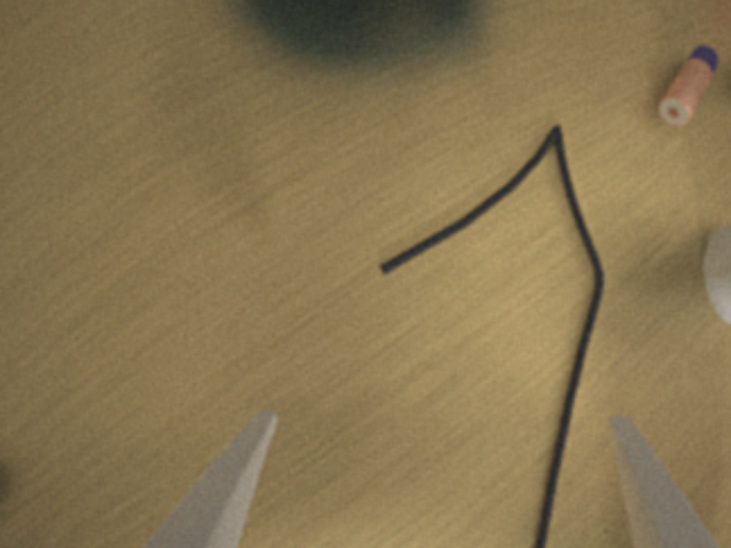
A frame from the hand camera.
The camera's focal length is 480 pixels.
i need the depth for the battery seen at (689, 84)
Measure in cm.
19.8 centimeters
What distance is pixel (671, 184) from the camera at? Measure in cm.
20.6 centimeters
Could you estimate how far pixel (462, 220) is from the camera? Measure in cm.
18.5 centimeters
